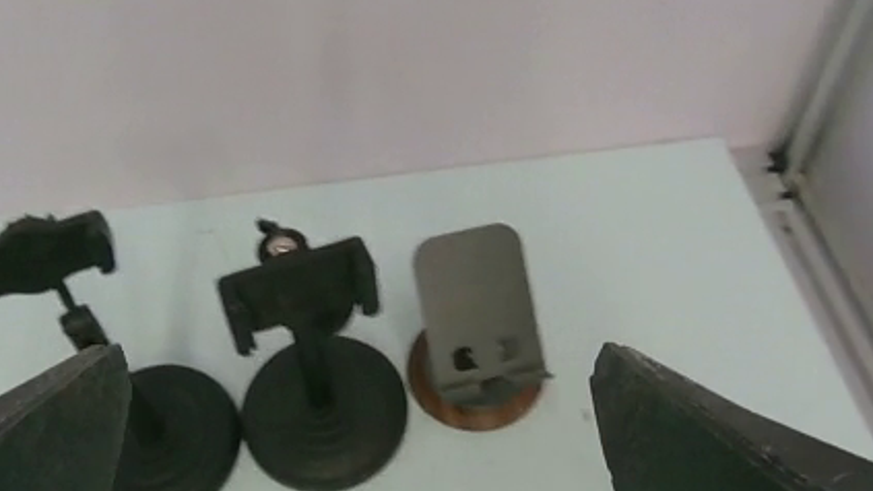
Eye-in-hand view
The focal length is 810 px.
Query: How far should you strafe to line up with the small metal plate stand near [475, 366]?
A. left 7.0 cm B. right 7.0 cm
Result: B
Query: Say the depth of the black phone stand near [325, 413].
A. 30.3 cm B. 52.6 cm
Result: B
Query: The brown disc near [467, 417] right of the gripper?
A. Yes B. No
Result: A
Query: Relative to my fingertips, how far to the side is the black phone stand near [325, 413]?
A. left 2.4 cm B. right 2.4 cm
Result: A
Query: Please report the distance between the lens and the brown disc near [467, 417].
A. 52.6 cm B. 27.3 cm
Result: A
